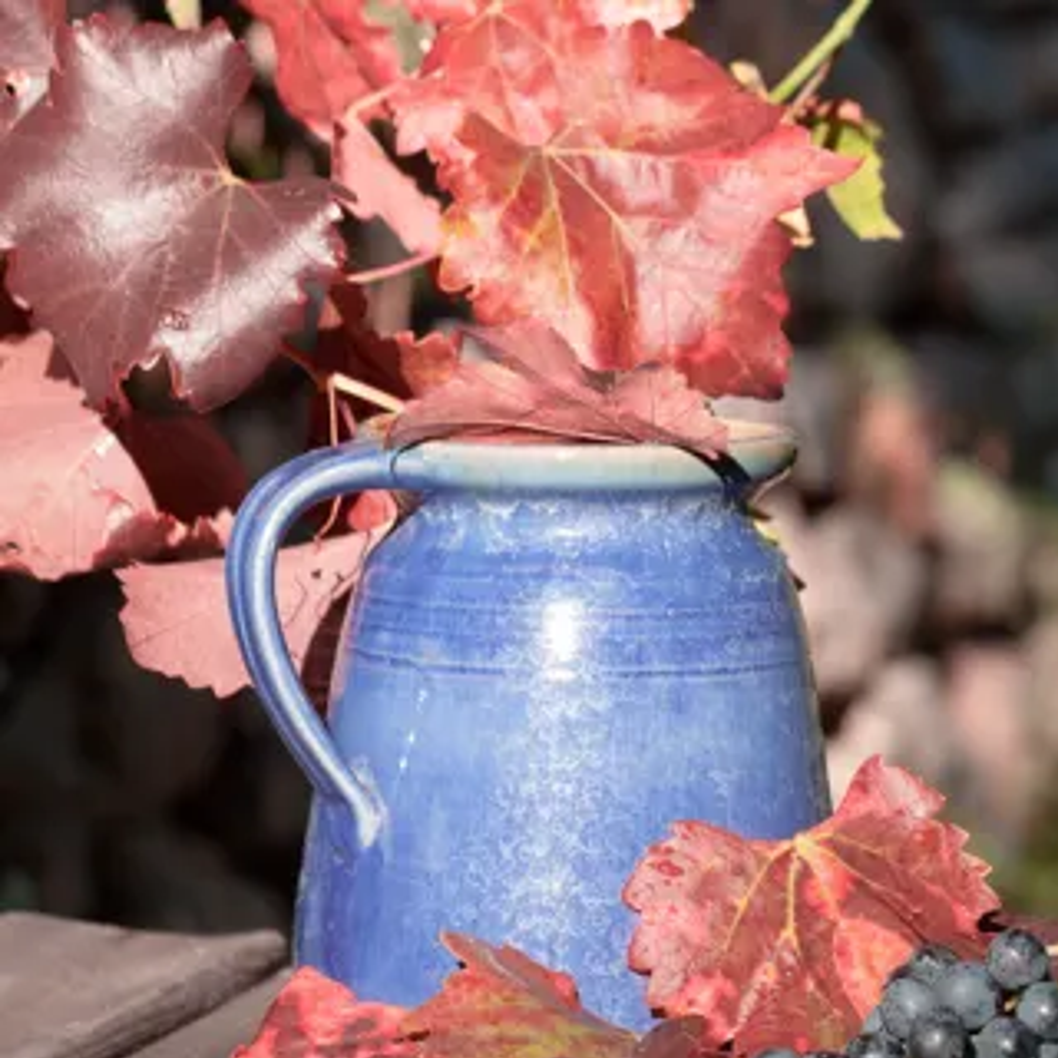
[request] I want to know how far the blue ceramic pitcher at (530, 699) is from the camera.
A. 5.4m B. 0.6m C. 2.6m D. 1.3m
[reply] D
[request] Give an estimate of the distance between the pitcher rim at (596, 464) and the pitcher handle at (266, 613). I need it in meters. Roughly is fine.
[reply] 0.1m.
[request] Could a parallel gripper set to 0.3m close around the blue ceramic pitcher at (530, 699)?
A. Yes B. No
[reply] A
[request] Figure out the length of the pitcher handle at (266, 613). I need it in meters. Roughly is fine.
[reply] 0.1m.
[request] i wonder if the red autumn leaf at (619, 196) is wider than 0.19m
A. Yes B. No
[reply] B
